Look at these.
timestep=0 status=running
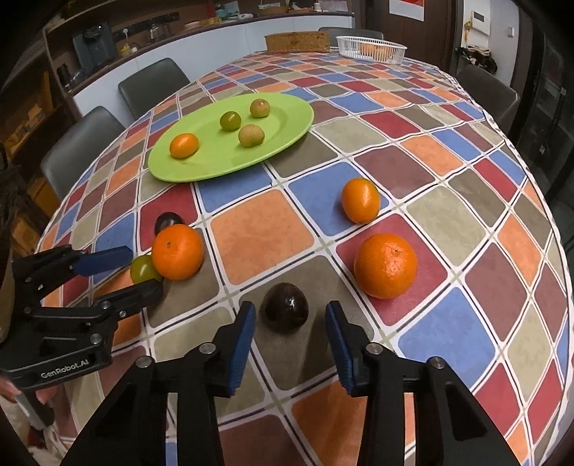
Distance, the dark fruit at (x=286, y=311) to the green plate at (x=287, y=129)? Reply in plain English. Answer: ~199 millimeters
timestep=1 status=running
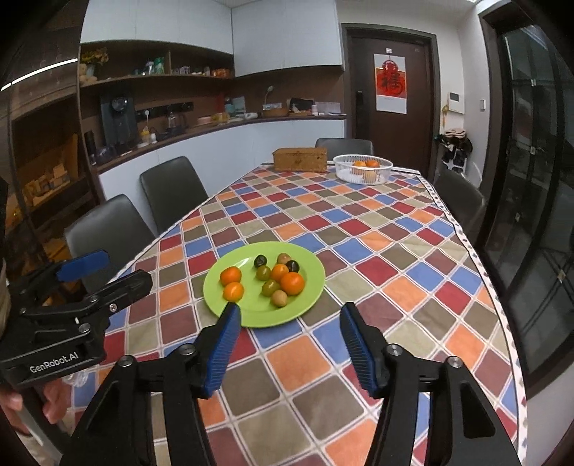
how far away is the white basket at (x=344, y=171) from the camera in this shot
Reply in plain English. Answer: Somewhere near 836 millimeters.
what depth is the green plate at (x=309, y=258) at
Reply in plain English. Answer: The depth is 430 millimeters.
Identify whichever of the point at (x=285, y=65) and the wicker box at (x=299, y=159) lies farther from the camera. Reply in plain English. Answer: It's the point at (x=285, y=65).
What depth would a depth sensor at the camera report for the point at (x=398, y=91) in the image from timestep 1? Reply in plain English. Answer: I'd say 1668 millimeters.
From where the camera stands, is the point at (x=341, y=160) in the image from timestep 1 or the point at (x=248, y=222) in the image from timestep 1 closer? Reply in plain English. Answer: The point at (x=248, y=222) in the image from timestep 1 is nearer the lens.
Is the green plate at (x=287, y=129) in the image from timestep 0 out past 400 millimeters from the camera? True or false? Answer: false
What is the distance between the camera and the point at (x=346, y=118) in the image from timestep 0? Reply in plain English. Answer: I'd estimate 258 millimeters.
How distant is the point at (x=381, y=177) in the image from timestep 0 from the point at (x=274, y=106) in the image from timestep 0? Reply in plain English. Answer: 190 millimeters
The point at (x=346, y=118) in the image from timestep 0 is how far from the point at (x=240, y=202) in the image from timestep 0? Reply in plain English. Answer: Roughly 193 millimeters.
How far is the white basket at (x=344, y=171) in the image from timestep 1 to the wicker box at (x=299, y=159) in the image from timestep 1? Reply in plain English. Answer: Approximately 246 millimeters.
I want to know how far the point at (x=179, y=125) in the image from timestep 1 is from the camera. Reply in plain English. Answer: Roughly 1409 millimeters.
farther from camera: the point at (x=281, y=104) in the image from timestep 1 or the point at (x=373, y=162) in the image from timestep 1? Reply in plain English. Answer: I'd go with the point at (x=281, y=104) in the image from timestep 1.
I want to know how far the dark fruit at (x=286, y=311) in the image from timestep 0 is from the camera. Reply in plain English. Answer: I'd estimate 116 millimeters.
